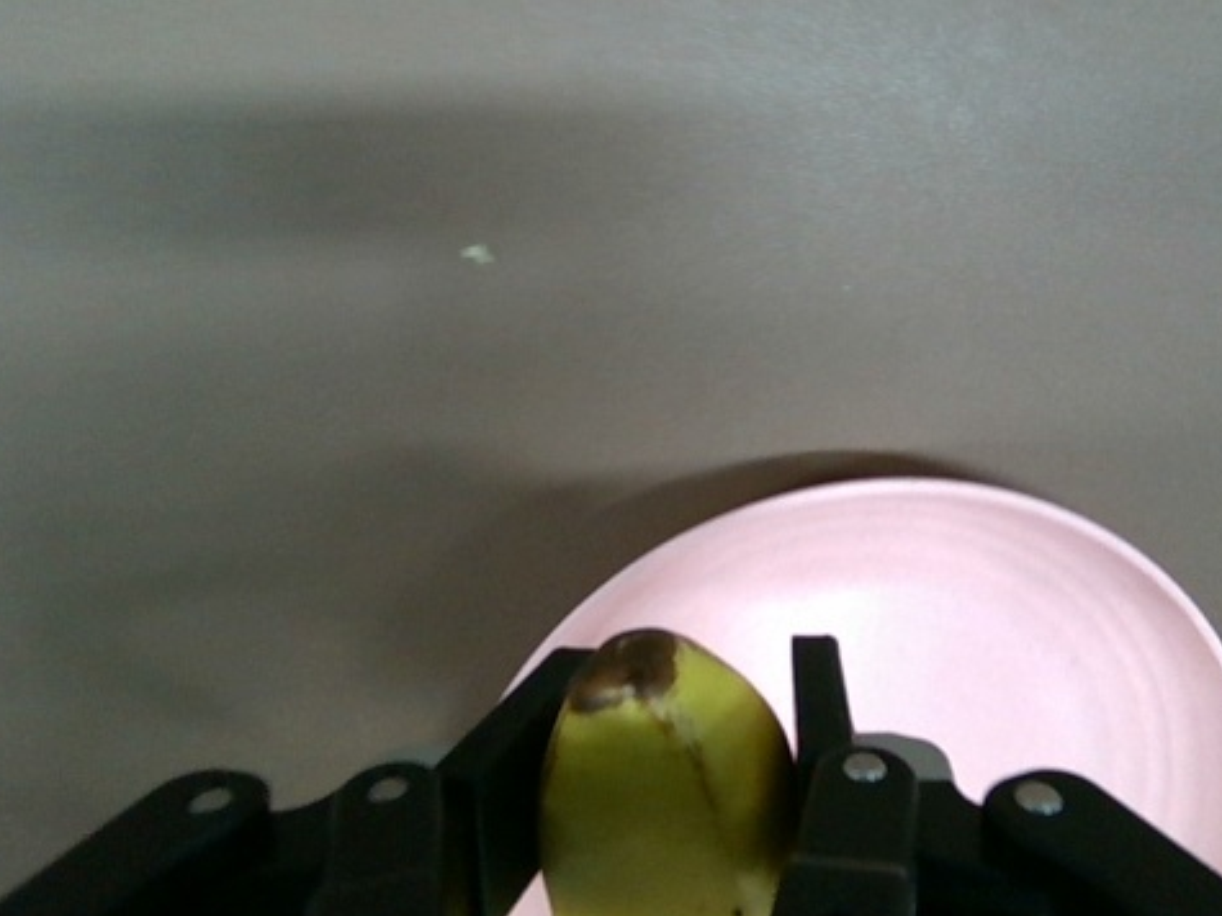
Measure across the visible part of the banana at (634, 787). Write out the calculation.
Actual span ≈ 3.1 cm
Edges: (541, 787), (788, 787)
Apparent span = 788 - 541 = 247 px
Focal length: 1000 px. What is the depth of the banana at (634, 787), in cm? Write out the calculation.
Depth = focal length * actual span / apparent span = 1000 * 3.1 / 247 = 12.6 cm
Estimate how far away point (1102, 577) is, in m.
0.23
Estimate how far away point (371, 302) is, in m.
0.22
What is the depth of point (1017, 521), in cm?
22.6
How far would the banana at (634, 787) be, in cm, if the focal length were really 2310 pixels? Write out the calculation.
Depth = focal length * actual span / apparent span = 2310 * 3.1 / 247 = 29.0 cm
